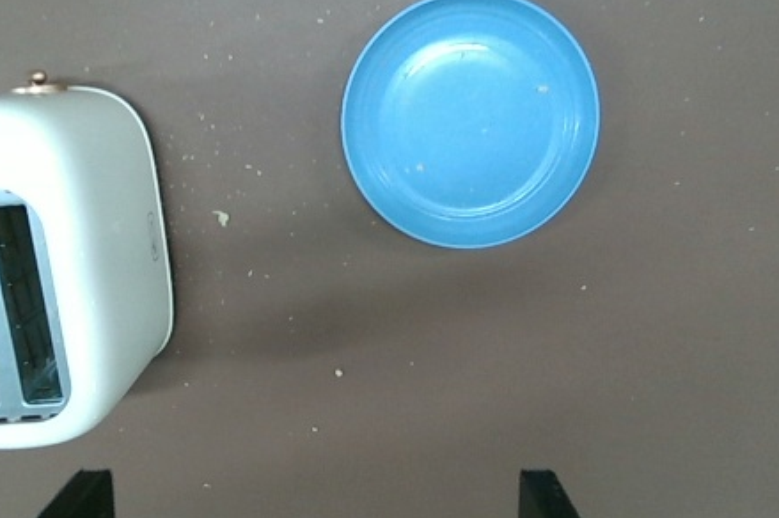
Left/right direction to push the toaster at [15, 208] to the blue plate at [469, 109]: right.
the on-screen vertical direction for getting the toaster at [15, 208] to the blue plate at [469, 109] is up
